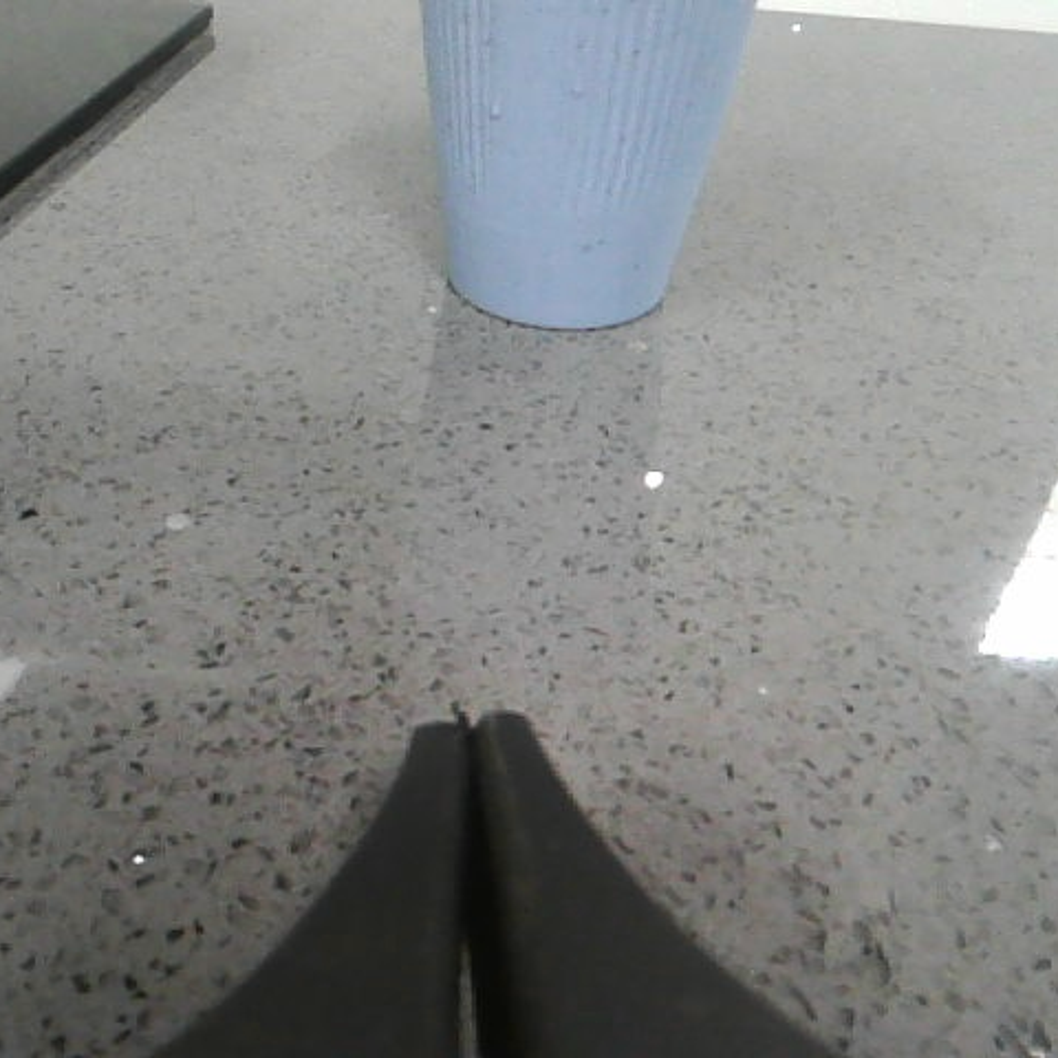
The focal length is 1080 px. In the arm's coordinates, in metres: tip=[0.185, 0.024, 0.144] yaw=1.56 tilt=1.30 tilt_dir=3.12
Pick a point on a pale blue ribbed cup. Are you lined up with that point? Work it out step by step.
Pale blue ribbed cup: at (580, 144)
Going straight down, the gripper lands at: (482, 942)
Gap right in the picture ≈ 0.022 m
Gap up in the picture ≈ 0.147 m
Picture right, in the arm's axes = (cos(yaw), sin(yaw)) = (cos(1.56), sin(1.56)) = (0.011, 1.000)
Picture up, in the arm's axes = (-sin(yaw), cos(yaw)) = (-1.000, 0.011)
Move = gap right × picture right + gap up × picture up = 0.022 × (0.011, 1.000) + 0.147 × (-1.000, 0.011) = (-0.147, 0.024) m
Goal = tip + move = (0.185, 0.024) + (-0.147, 0.024) = (0.038, 0.048) m
Length of the move = √((-0.147)² + 0.024²) = 0.149 m
Lined up (within 0.02 m)? 0.149 ≥ 0.02, so no
